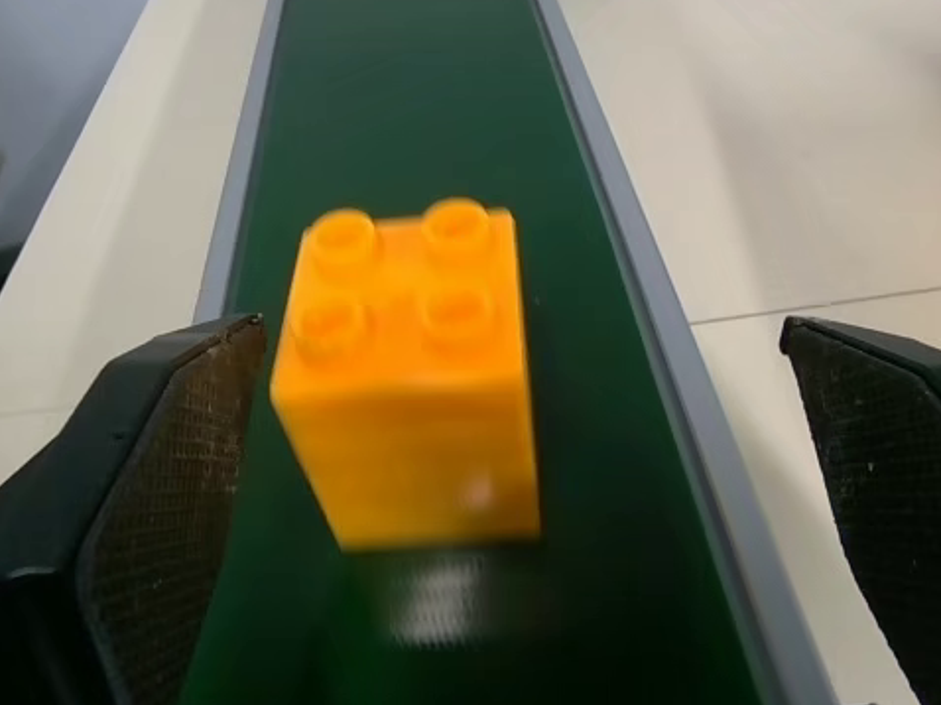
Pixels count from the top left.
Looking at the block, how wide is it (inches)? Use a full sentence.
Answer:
The span of the block from edge to edge is 1.1 inches.
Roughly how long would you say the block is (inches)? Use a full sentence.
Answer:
The span of the block along its longest direction is 1.8 inches.
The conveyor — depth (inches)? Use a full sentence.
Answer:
In this image, the depth of the conveyor is roughly 8.5 inches.
